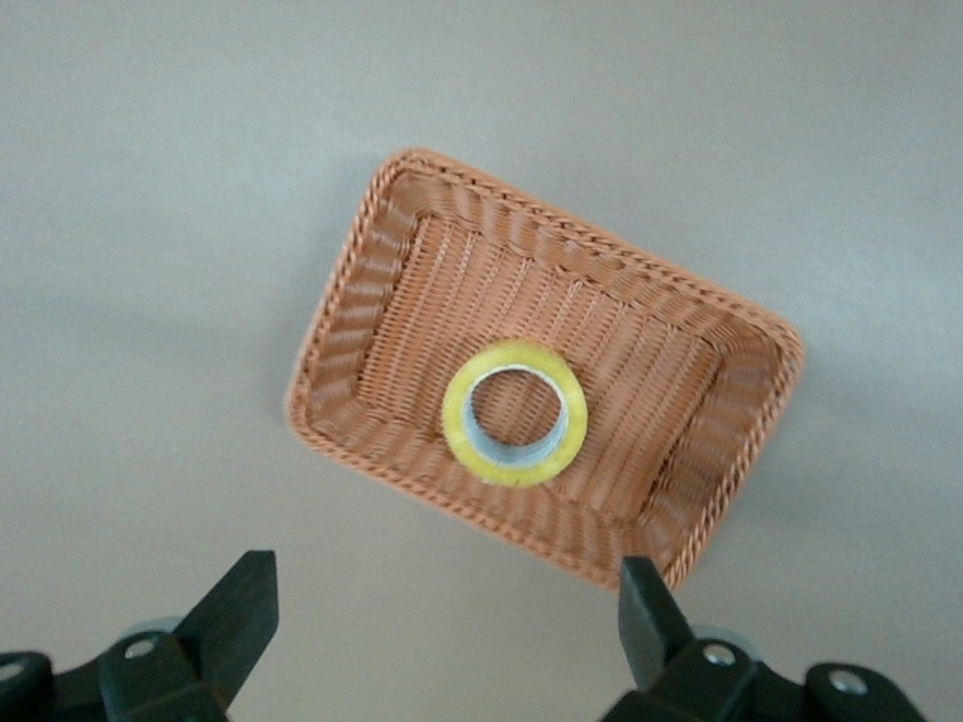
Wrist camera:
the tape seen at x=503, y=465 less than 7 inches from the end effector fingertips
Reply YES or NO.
NO.
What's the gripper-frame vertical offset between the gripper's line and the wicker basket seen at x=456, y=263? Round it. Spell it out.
Up five inches.
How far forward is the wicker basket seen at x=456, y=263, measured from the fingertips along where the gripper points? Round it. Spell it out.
Thirteen inches.
